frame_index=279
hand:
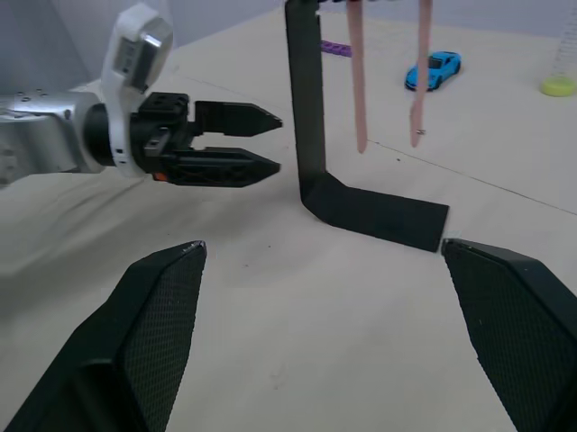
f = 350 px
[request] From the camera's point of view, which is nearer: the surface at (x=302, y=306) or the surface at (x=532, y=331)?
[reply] the surface at (x=532, y=331)
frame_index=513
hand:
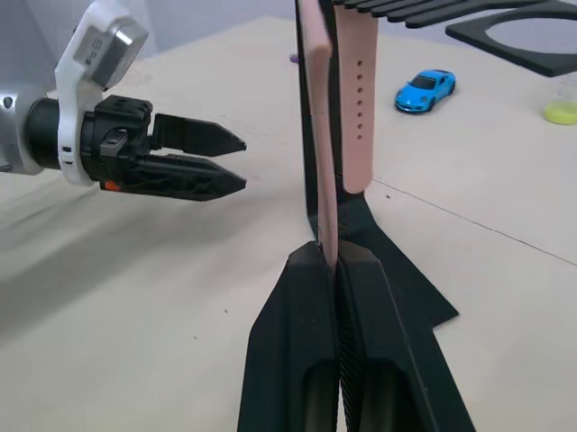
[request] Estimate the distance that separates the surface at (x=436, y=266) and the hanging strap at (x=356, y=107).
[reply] ~128 millimetres
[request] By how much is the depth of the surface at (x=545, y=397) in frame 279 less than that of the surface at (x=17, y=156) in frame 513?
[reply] 165 millimetres
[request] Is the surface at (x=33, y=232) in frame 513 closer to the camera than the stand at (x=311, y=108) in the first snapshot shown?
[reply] no
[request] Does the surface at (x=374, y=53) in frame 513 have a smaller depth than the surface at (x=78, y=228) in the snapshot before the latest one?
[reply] yes
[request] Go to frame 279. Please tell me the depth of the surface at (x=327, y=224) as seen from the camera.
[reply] ~311 millimetres
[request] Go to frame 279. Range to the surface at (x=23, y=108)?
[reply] ~248 millimetres
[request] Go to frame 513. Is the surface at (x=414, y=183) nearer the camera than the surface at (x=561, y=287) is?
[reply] no
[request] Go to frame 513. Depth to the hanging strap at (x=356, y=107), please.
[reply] ~212 millimetres
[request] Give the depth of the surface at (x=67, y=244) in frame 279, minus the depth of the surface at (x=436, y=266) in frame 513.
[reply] 75 millimetres
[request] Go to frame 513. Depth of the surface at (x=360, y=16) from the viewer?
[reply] ~178 millimetres
